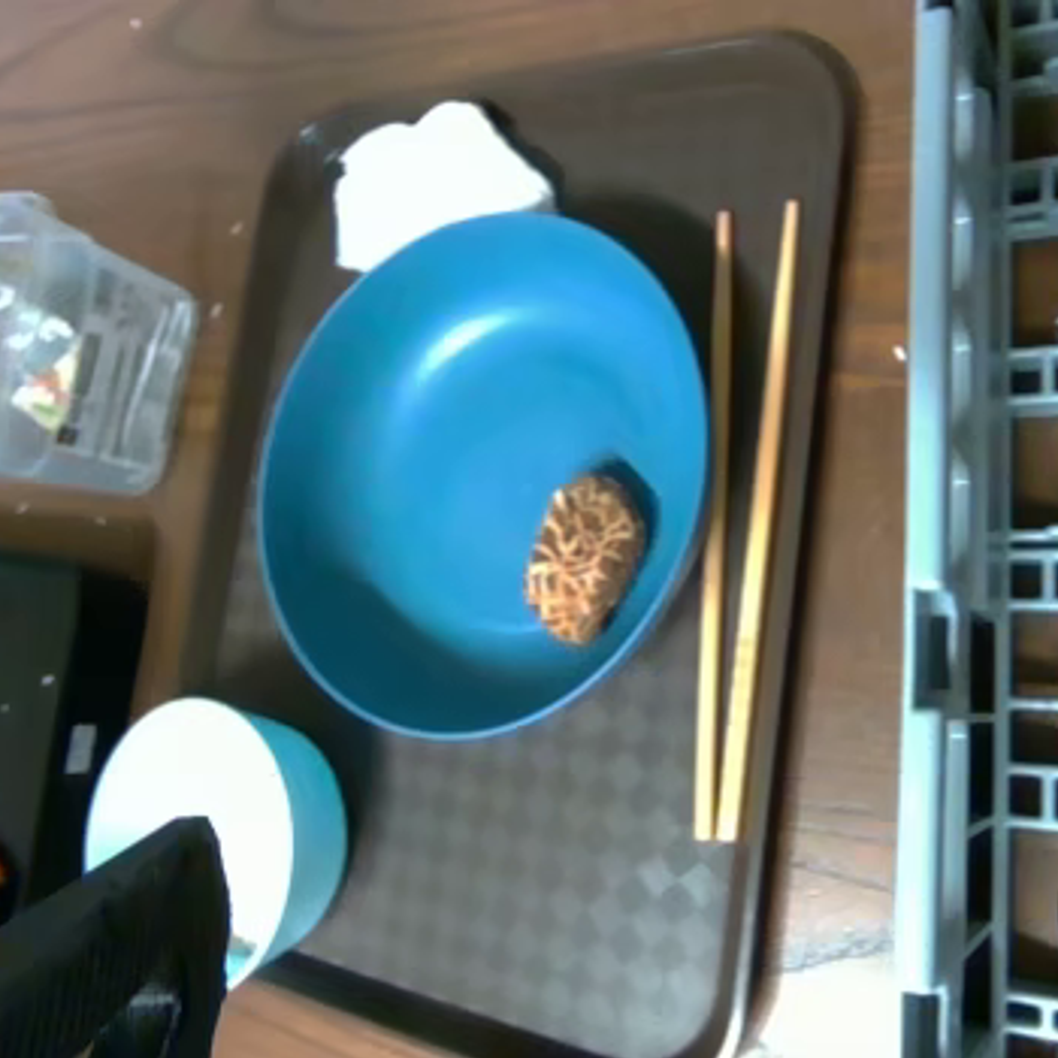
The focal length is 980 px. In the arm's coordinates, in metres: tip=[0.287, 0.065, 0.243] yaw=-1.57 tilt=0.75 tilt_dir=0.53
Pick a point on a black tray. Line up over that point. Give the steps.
Black tray: at (536, 935)
Where the gripper would land: (935, 805)
Error right in the picture ≈ -0.170 m
Error up in the picture ≈ -0.059 m
Picture right, in the arm's axes = (cos(yaw), sin(yaw)) = (cos(-1.57), sin(-1.57)) = (0.001, -1.000)
Picture up, in the arm's axes = (-sin(yaw), cos(yaw)) = (1.000, 0.001)
Move = error right × picture right + error up × picture up = -0.170 × (0.001, -1.000) + (-0.059) × (1.000, 0.001) = (-0.059, 0.170) m
Target = tip + move = (0.287, 0.065) + (-0.059, 0.170) = (0.228, 0.235) m
Length of the move = √((-0.059)² + 0.170²) = 0.180 m
Lined up already (within 0.02 m)? 0.180 ≥ 0.02, so no
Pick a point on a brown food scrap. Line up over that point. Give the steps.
Brown food scrap: at (590, 539)
Where the gripper would land: (935, 805)
Error right in the picture ≈ -0.133 m
Error up in the picture ≈ 0.089 m
Picture right, in the arm's axes = (cos(yaw), sin(yaw)) = (cos(-1.57), sin(-1.57)) = (0.001, -1.000)
Picture up, in the arm's axes = (-sin(yaw), cos(yaw)) = (1.000, 0.001)
Move = error right × picture right + error up × picture up = -0.133 × (0.001, -1.000) + 0.089 × (1.000, 0.001) = (0.089, 0.133) m
Target = tip + move = (0.287, 0.065) + (0.089, 0.133) = (0.376, 0.198) m
Length of the move = √(0.089² + 0.133²) = 0.160 m
Lined up already (within 0.02 m)? 0.160 ≥ 0.02, so no
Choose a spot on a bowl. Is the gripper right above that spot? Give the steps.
Bowl: at (497, 376)
Where the gripper would land: (935, 805)
Error right in the picture ≈ -0.192 m
Error up in the picture ≈ 0.169 m
Picture right, in the arm's axes = (cos(yaw), sin(yaw)) = (cos(-1.57), sin(-1.57)) = (0.001, -1.000)
Picture up, in the arm's axes = (-sin(yaw), cos(yaw)) = (1.000, 0.001)
Move = error right × picture right + error up × picture up = -0.192 × (0.001, -1.000) + 0.169 × (1.000, 0.001) = (0.169, 0.192) m
Target = tip + move = (0.287, 0.065) + (0.169, 0.192) = (0.456, 0.257) m
Length of the move = √(0.169² + 0.192²) = 0.256 m
Lined up (within 0.02 m)? 0.256 ≥ 0.02, so no
